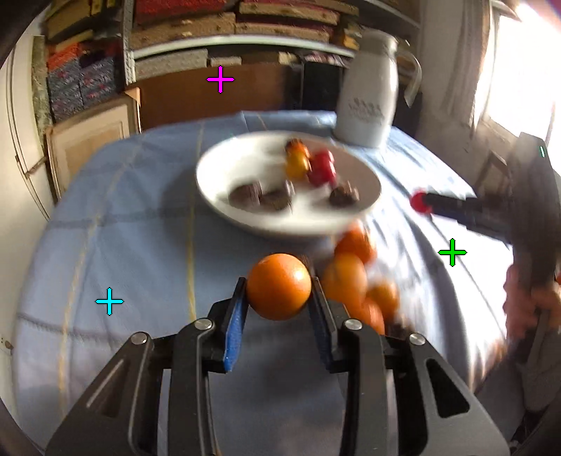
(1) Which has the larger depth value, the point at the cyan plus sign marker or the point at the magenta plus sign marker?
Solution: point at the magenta plus sign marker
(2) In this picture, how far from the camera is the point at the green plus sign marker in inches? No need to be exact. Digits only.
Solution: 9
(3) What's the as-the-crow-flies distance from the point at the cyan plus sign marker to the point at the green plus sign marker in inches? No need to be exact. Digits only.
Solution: 17
